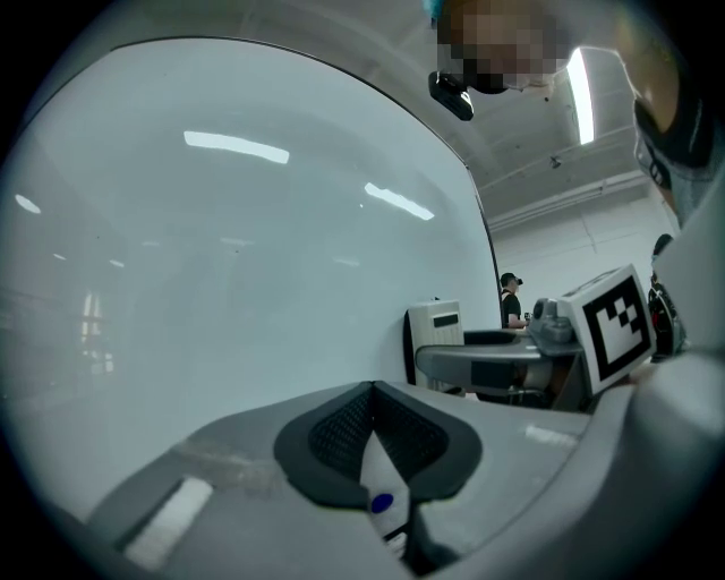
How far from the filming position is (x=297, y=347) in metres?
0.120

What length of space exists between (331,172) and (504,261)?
3.370 metres

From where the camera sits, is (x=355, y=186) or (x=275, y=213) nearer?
(x=275, y=213)

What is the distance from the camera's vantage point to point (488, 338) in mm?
166

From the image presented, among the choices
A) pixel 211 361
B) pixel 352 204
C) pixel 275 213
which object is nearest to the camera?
pixel 211 361

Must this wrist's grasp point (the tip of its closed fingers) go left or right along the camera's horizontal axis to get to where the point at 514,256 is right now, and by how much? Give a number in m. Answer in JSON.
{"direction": "right", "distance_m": 2.549}

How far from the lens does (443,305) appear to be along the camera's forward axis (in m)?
0.163

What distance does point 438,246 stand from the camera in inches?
9.88

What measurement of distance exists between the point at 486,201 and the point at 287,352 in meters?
3.569

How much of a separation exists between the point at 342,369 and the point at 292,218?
13.6cm

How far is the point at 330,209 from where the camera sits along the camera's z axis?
0.507 feet

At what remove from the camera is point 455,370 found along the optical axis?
121 mm

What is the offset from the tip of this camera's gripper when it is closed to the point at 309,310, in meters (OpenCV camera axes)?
(-0.051, -0.039, 0.020)

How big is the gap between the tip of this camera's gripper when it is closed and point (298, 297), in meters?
0.079

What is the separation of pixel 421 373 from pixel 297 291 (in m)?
0.132

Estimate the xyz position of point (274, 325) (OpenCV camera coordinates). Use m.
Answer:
(-0.064, 0.024, 0.113)

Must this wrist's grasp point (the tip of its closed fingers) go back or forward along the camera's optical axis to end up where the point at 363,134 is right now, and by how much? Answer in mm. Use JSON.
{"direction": "forward", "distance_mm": 93}

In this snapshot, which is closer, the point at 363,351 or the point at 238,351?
the point at 238,351

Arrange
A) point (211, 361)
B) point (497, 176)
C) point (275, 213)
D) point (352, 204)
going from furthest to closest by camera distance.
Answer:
point (497, 176) → point (352, 204) → point (275, 213) → point (211, 361)

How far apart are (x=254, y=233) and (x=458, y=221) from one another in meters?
0.355

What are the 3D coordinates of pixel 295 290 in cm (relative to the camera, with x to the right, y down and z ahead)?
(-5.3, -0.1, 12.6)

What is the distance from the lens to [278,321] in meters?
0.115

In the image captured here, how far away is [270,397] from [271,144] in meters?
0.228

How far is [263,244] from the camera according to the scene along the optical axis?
0.116 meters

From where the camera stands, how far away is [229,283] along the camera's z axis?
99mm

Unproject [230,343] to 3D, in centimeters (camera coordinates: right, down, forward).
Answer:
(-8.9, 3.4, 9.5)

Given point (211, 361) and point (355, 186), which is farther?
point (355, 186)
